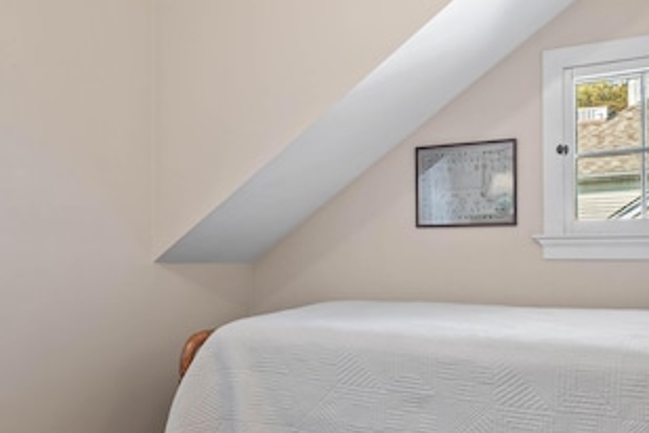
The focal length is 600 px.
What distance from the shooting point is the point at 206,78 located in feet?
8.16

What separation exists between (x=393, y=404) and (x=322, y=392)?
22 centimetres

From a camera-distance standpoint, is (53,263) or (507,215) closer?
(53,263)

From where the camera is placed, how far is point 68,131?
2210 mm

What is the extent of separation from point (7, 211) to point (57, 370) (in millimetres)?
587

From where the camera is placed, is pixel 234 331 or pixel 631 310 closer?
pixel 234 331

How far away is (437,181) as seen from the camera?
8.82 ft

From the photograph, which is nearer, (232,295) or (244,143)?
(244,143)

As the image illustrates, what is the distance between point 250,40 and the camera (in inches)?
94.2

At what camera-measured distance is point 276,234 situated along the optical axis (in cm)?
293

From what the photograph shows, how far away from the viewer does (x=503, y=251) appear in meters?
2.55

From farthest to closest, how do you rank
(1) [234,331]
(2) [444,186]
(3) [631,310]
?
(2) [444,186] → (3) [631,310] → (1) [234,331]

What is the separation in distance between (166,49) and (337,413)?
5.57ft

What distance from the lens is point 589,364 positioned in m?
1.38

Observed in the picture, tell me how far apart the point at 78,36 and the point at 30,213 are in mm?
685

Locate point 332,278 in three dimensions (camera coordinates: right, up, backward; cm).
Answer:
(4, -31, -290)

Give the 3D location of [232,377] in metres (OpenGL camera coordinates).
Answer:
(-0.28, -0.50, -1.82)

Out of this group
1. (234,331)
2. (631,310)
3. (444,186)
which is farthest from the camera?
(444,186)

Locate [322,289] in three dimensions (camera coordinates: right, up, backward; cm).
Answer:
(-1, -36, -292)

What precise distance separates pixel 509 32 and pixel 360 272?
3.98 feet

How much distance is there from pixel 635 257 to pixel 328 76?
136cm

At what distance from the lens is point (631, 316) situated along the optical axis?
1980mm

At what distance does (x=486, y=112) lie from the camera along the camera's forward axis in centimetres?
261
